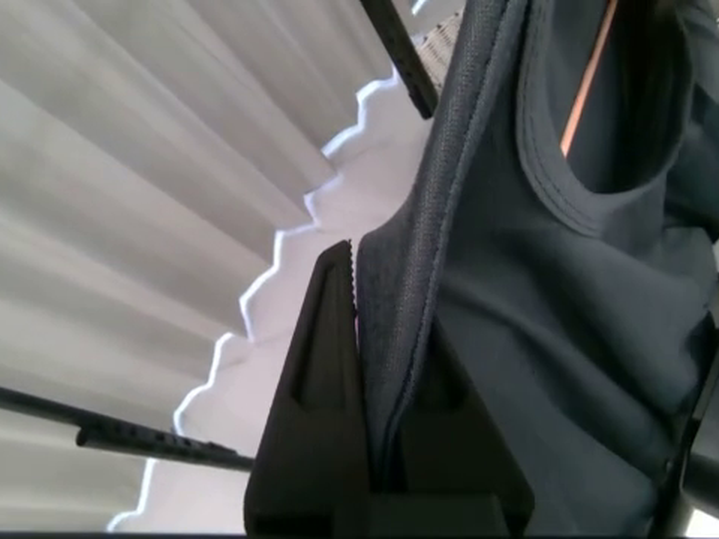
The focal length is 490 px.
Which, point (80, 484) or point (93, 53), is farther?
point (80, 484)

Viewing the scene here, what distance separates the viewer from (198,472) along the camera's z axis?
1.361 metres

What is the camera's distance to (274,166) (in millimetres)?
1465

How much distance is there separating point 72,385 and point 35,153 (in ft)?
1.964

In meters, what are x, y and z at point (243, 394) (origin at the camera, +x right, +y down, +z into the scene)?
(-0.349, 0.375, 1.432)

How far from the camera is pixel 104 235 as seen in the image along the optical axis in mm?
1149

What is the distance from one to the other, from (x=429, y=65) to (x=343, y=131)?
650 millimetres

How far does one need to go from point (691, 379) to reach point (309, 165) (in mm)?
1351

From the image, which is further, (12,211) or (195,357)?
(195,357)

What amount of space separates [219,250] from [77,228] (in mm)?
418

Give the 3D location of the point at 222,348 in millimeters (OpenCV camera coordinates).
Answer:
(-439, 252, 1525)

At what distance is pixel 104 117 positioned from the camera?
3.491 ft

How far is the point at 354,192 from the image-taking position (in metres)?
1.575

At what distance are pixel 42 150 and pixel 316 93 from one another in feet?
2.686

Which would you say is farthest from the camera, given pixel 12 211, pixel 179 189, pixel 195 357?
pixel 195 357

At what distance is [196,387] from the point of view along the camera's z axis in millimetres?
1493

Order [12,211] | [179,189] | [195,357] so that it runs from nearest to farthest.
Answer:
1. [12,211]
2. [179,189]
3. [195,357]

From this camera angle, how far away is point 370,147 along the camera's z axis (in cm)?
162.7

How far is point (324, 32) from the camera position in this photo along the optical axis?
4.888ft

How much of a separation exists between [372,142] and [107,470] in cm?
128.8

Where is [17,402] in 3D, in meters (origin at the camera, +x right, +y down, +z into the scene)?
(-0.378, 0.147, 0.502)

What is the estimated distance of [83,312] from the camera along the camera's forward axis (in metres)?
1.156

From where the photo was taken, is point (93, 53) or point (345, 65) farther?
point (345, 65)
